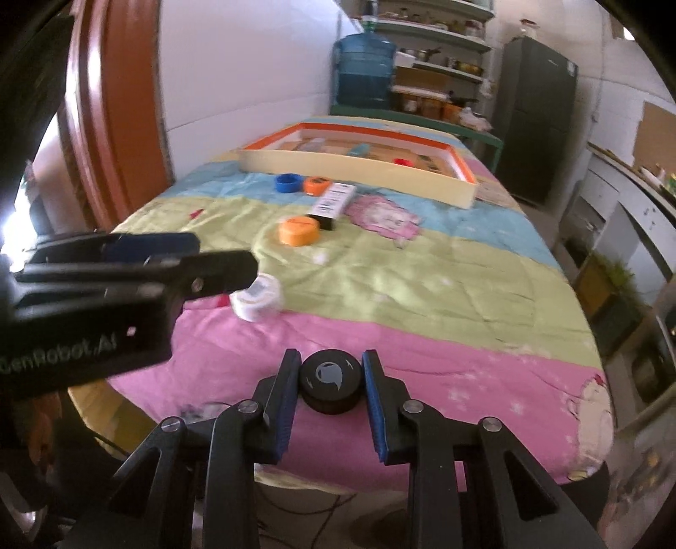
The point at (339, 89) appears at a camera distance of 94.9 cm.
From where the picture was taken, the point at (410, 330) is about 14.4 cm away.
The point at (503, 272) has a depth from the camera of 18.9 cm.
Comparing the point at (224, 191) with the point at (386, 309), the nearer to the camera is the point at (386, 309).
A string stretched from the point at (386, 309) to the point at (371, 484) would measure 9.9 cm.
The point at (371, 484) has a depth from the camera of 8.8 cm.
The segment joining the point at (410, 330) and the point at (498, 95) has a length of 243.7 cm.
